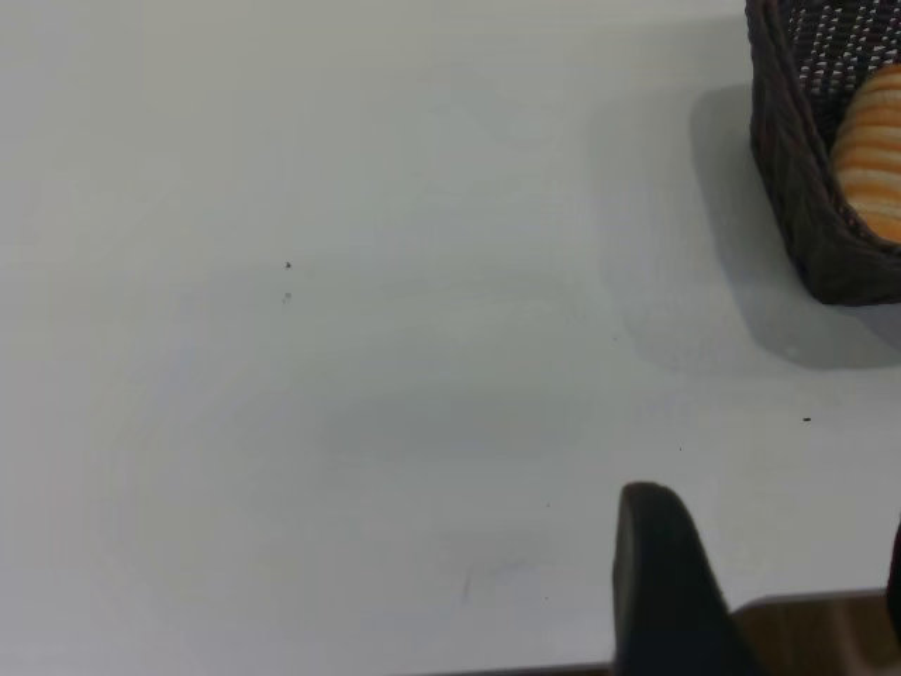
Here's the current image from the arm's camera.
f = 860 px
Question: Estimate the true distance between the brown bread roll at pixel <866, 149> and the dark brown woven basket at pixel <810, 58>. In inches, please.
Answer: around 3 inches

